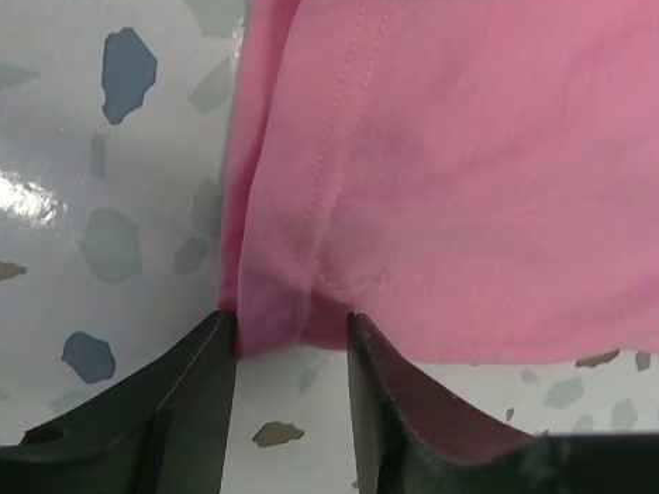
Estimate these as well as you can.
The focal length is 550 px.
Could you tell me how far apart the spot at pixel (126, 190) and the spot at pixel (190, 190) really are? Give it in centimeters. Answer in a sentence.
They're about 1.6 cm apart.
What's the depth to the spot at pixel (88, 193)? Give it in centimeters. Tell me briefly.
Roughly 13.1 cm.
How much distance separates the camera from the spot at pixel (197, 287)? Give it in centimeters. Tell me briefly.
Depth: 14.6 cm.
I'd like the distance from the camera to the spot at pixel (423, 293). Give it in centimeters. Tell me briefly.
Around 16.0 cm.
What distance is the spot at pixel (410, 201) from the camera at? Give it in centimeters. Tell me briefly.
Close to 14.8 cm.
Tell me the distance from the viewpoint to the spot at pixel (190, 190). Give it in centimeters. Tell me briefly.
Roughly 13.8 cm from the viewpoint.
